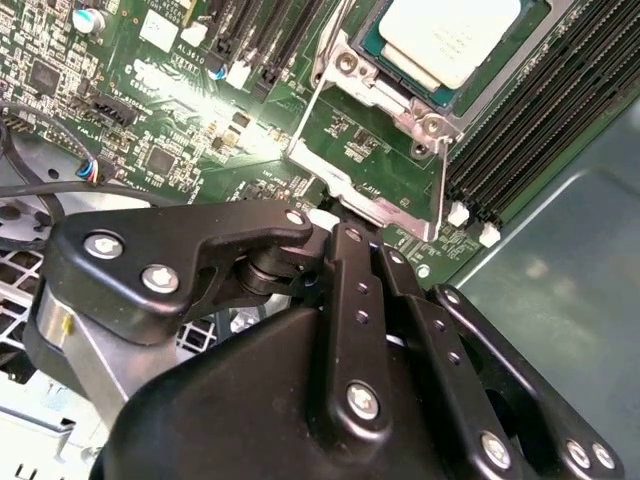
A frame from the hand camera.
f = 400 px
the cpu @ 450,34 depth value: 154 millimeters
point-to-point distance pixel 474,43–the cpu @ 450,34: 10 millimeters
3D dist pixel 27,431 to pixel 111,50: 169 millimeters
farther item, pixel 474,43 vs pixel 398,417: Pixel 474,43
